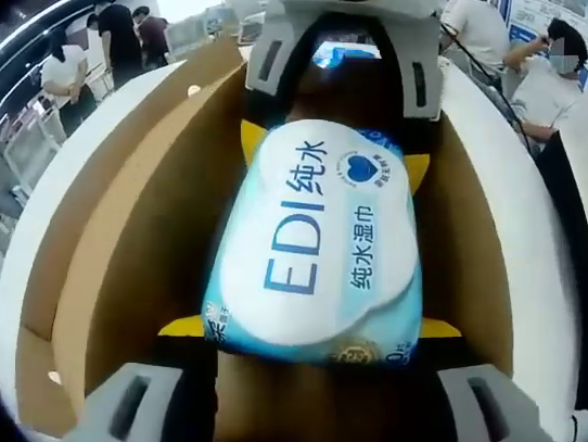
What distance is the point at (139,290) from the camera at? I need it in centimeters. Round it. 8 cm.
What distance is the point at (205,151) from the camera at? I need it in centimeters. Round it. 13 cm.
What distance is the point at (143,225) from the camera at? I need it in centimeters. Round it. 9 cm.
What distance is the point at (474,256) from the camera at? I need it in centimeters. Round it. 8 cm.
What distance is the point at (229,301) from the camera at? I need it in centimeters. Round it. 8 cm.
What distance is the point at (161,228) from the camera at? I need it in centimeters. Round it. 10 cm.
Distance from the point at (229,301) to the point at (143,225)? I need it in centimeters. Round it. 5 cm.
